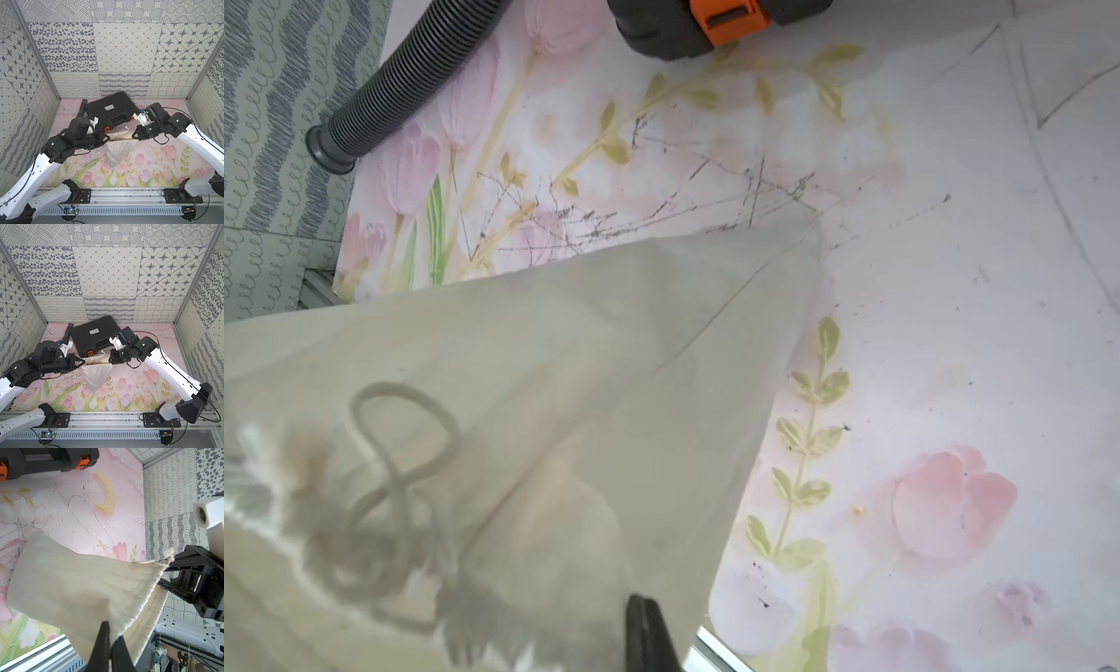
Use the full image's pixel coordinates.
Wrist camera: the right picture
What distance is the black corrugated hose at (418, 60) from the camera at? No need to be exact.
Around 45cm.
how far is the surface at (428, 254) from the black corrugated hose at (418, 60) in real life
No need to be exact.
Around 17cm.
Check which of the surface at (936, 7) and the surface at (550, 649) is farther from the camera.
The surface at (936, 7).
Looking at this photo, is the surface at (312, 43) or the surface at (863, 608) farther from where the picture was taken?
The surface at (312, 43).
Range to the surface at (588, 90)? No need to be exact.
Around 41cm.
What is the depth value of the surface at (428, 254)? No need to be exact.
Around 50cm.
How much is the distance from the surface at (863, 608) to the surface at (588, 90)? No need to be exact.
Around 41cm.
Tell me the distance between the camera and the surface at (410, 158). No need to be exact.
Around 51cm.
